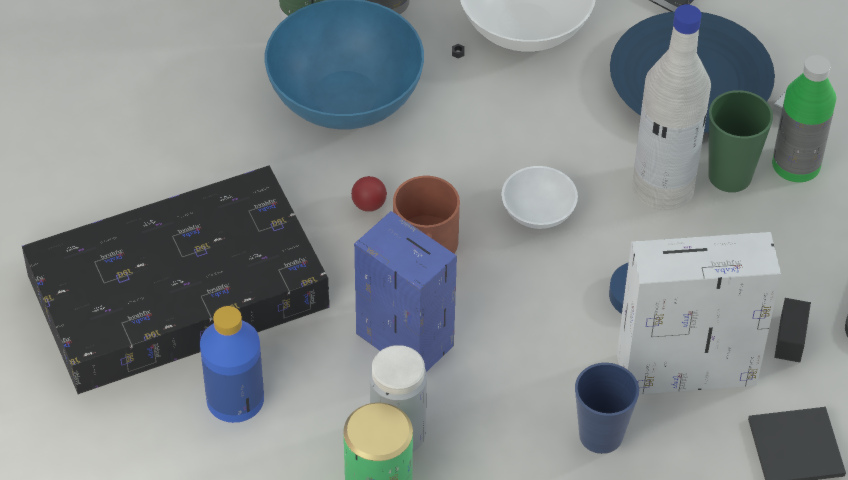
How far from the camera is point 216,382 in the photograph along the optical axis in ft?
8.242

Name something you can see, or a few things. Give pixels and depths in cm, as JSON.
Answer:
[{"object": "bowl", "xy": [344, 62], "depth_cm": 290.0}]

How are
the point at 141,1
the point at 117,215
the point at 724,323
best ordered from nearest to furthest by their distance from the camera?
the point at 724,323, the point at 117,215, the point at 141,1

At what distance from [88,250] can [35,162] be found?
0.210 meters

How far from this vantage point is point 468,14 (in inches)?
113.38

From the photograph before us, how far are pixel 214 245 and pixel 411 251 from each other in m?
0.272

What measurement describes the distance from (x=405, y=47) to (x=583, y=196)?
301 mm

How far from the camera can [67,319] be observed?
8.472 ft

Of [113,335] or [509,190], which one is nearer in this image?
[113,335]

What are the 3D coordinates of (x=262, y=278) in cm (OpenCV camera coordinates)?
(-18.5, 4.4, 262.1)

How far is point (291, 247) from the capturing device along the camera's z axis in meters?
2.650

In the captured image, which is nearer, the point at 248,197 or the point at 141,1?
the point at 248,197

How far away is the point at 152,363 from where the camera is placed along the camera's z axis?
2604 millimetres

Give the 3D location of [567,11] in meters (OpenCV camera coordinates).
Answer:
(0.185, -0.295, 2.951)

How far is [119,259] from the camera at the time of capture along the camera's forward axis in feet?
8.649

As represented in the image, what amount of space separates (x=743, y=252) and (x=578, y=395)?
0.775 ft

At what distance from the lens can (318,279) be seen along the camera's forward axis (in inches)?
103.19

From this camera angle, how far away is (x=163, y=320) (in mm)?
2583
